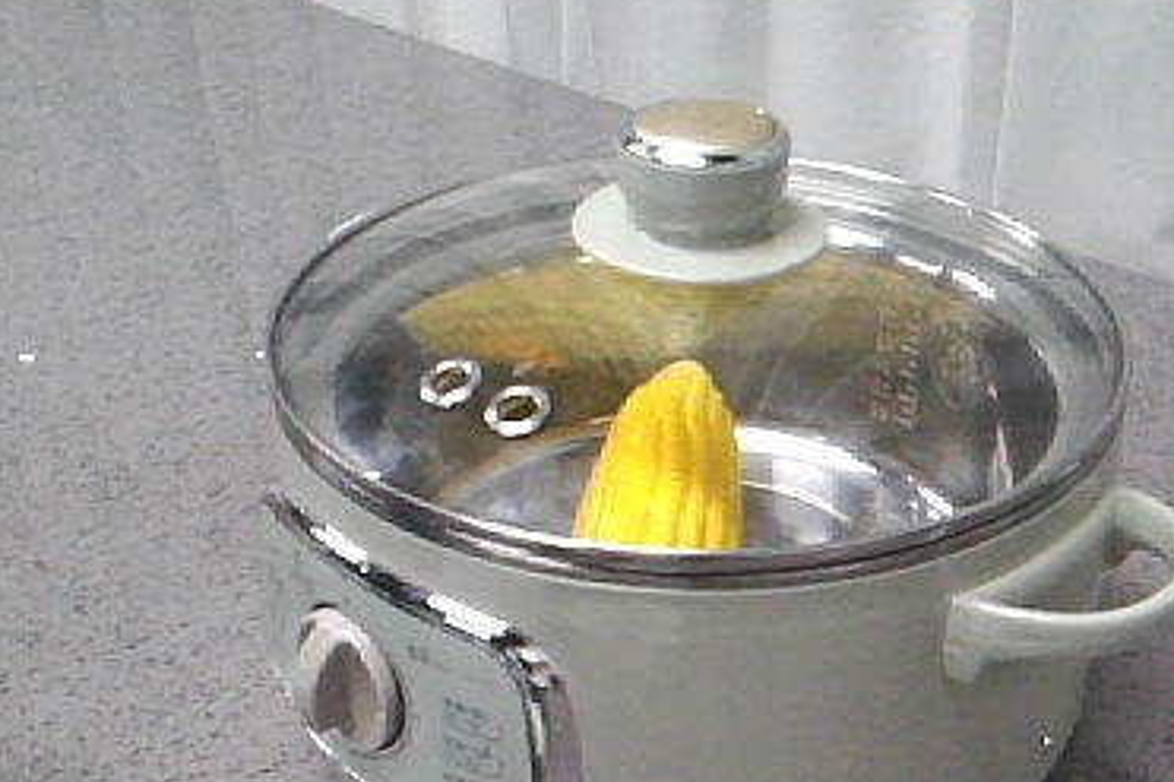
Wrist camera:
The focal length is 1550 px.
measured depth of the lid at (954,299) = 0.484 m.
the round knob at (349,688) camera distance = 0.390 m.
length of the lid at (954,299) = 0.231 m.
